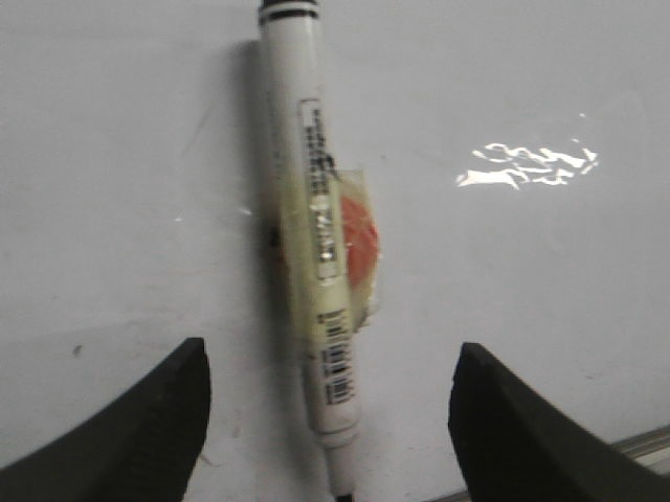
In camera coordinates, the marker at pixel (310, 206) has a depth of 5.1 inches.
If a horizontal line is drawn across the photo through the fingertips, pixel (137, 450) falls below it.
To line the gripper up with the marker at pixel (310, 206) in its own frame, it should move 0.2 inches left and 1.3 inches up.
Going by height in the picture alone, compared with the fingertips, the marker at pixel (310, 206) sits higher.
